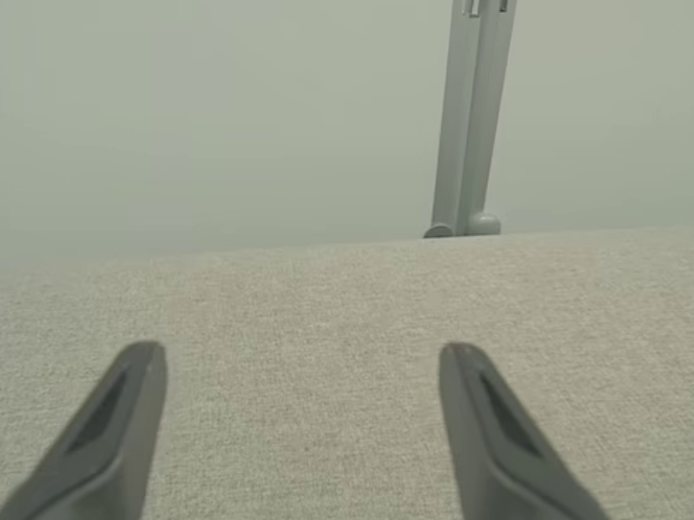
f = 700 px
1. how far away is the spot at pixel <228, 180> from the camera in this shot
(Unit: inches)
Approximately 30.5 inches
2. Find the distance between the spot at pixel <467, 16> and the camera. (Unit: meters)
Approximately 0.745 meters
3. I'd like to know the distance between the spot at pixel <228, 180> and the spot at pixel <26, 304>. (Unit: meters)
Approximately 0.381 meters
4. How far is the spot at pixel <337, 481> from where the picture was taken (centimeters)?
Approximately 28.5 centimeters
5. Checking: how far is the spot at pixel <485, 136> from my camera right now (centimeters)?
Approximately 81.2 centimeters
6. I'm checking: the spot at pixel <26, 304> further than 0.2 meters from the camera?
Yes
